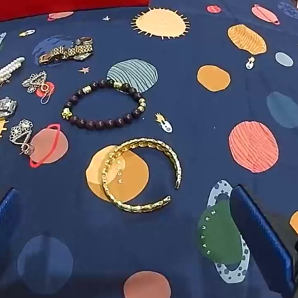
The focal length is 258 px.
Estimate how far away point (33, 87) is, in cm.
25.0
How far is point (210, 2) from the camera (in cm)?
33.7
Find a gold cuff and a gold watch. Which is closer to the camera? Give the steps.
Gold cuff: at (142, 175), depth: about 18.8 cm
Gold watch: at (67, 52), depth: about 27.1 cm
Comparison: 18.8 < 27.1
Closer to the camera: gold cuff
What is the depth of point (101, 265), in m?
0.150
